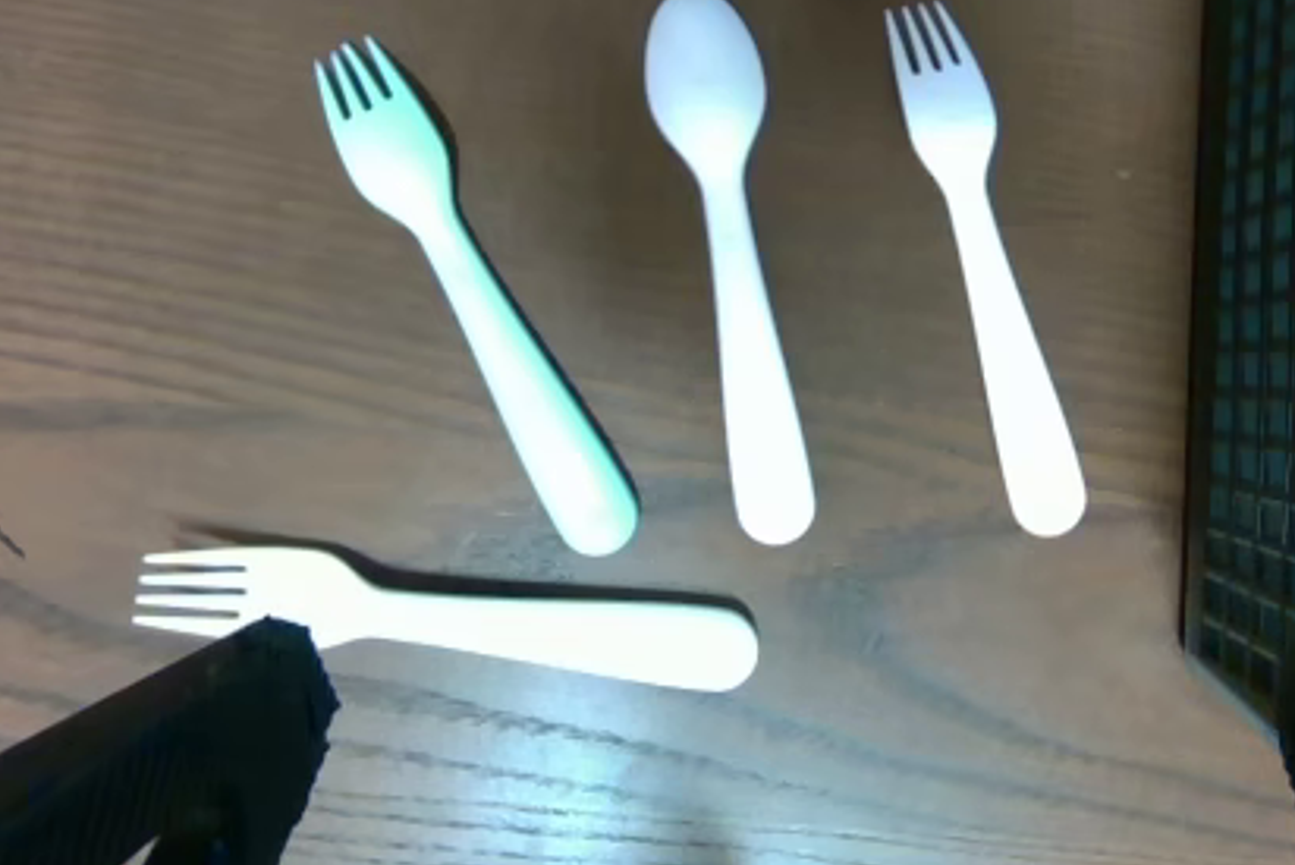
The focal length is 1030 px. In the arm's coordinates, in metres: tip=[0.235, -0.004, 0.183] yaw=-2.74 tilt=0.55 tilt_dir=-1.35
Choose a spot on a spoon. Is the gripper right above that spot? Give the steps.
Spoon: at (702, 64)
Spot straight below the gripper: (710, 497)
Gap right in the image ≈ -0.004 m
Gap up in the image ≈ 0.121 m
Image right, in the arm's axes = (cos(yaw), sin(yaw)) = (cos(-2.74), sin(-2.74)) = (-0.920, -0.391)
Image up, in the arm's axes = (-sin(yaw), cos(yaw)) = (0.391, -0.920)
Move = gap right × image right + gap up × image up = -0.004 × (-0.920, -0.391) + 0.121 × (0.391, -0.920) = (0.051, -0.110) m
Goal = tip + move = (0.235, -0.004) + (0.051, -0.110) = (0.286, -0.114) m
Distance to move = √(0.051² + (-0.110)²) = 0.121 m
Lined up (within 0.02 m)? 0.121 ≥ 0.02, so no
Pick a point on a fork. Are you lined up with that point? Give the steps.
Fork: at (941, 80)
Spot straight below the gripper: (710, 497)
Gap right in the image ≈ 0.065 m
Gap up in the image ≈ 0.119 m
Image right, in the arm's axes = (cos(yaw), sin(yaw)) = (cos(-2.74), sin(-2.74)) = (-0.920, -0.391)
Image up, in the arm's axes = (-sin(yaw), cos(yaw)) = (0.391, -0.920)
Move = gap right × image right + gap up × image up = 0.065 × (-0.920, -0.391) + 0.119 × (0.391, -0.920) = (-0.013, -0.135) m
Goal = tip + move = (0.235, -0.004) + (-0.013, -0.135) = (0.222, -0.139) m
Distance to move = √((-0.013)² + (-0.135)²) = 0.136 m
Lined up (within 0.02 m)? 0.136 ≥ 0.02, so no
